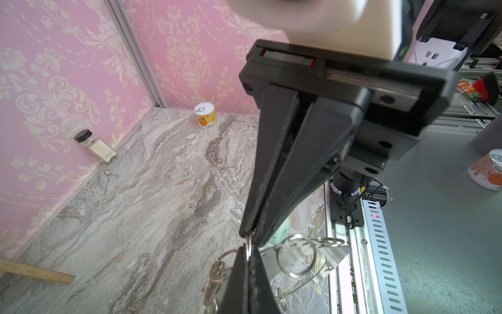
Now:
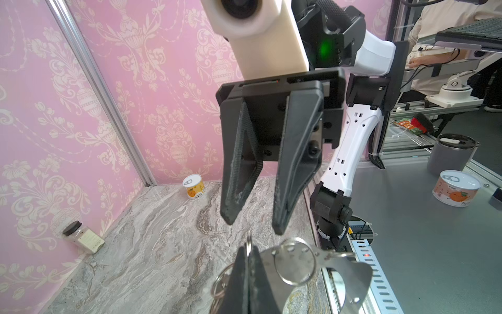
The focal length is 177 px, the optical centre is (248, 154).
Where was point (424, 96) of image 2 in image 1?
[500, 53]
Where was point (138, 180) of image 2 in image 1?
[148, 98]
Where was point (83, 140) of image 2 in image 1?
[83, 39]
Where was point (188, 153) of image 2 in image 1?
[202, 77]
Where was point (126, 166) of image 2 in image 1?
[135, 81]
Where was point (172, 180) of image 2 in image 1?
[182, 105]
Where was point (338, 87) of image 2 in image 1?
moved
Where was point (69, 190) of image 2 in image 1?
[75, 95]
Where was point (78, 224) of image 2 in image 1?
[89, 132]
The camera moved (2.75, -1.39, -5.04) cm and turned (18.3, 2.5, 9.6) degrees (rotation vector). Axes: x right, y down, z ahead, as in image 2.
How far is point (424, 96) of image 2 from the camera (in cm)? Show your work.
Same point in image 1: (500, 53)
Lens distortion: small, but non-square pixels can throw off triangulation
Depth ≈ 104.1 cm
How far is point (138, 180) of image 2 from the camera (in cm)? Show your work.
Same point in image 1: (148, 98)
Lens distortion: small
With the camera's turn undone = (148, 98) rotated by (-18.3, -2.5, -9.6) degrees = (138, 173)
Disparity in y = 173 - 180 = -7 px, too small to triangulate
Depth ≈ 83.8 cm
